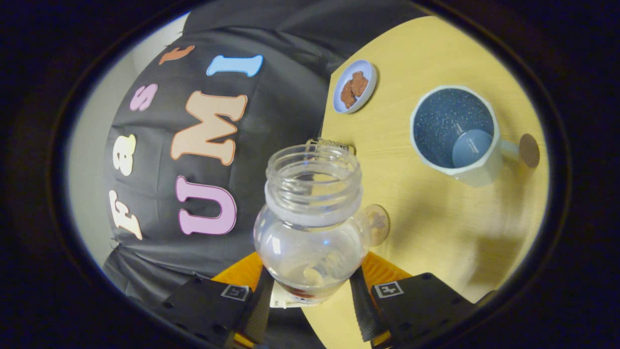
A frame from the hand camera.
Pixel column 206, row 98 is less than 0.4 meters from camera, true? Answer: No.
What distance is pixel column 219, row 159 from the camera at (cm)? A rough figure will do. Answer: 61 centimeters.
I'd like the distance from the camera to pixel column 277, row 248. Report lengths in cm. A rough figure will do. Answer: 8 centimeters.
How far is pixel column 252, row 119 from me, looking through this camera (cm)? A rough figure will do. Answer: 64 centimeters.
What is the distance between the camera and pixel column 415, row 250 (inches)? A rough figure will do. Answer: 6 inches.
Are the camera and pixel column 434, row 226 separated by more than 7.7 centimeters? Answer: Yes.
